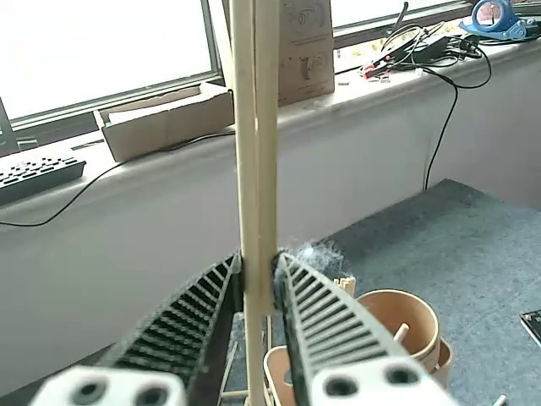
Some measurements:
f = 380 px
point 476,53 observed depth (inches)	32.5
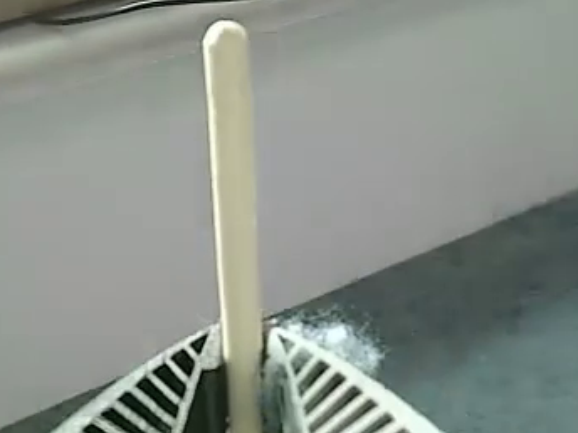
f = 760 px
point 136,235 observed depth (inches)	20.6
